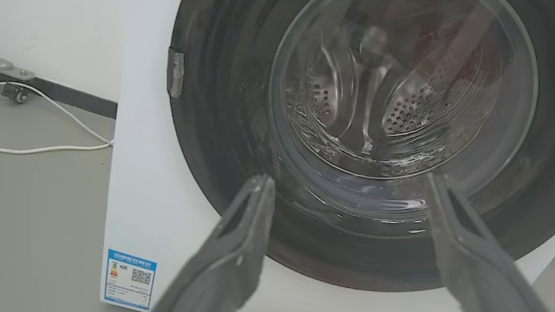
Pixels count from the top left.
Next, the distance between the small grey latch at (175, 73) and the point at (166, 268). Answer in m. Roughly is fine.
I get 0.31 meters.
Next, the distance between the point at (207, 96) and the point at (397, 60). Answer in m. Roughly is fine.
I get 0.22 meters.
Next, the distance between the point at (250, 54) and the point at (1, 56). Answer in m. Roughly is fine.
I get 1.00 meters.
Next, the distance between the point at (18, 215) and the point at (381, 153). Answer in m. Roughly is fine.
I get 0.69 meters.
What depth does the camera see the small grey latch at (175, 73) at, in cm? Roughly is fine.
41 centimeters or so.
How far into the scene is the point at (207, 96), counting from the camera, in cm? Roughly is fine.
Estimated at 43 centimeters.
